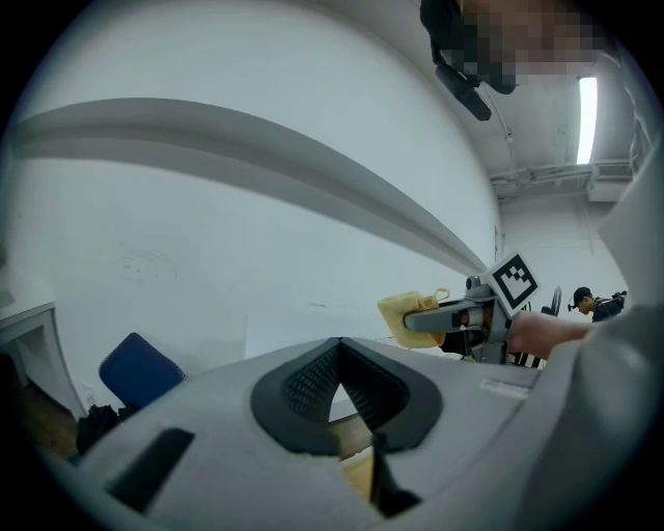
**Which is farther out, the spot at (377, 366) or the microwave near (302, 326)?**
the microwave near (302, 326)

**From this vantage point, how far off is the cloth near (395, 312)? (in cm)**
22.2 centimetres

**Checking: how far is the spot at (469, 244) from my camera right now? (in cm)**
103.1 centimetres

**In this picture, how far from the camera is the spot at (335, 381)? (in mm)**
95 millimetres

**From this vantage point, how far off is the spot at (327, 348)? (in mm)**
93 millimetres

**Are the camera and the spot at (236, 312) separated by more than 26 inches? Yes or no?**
no

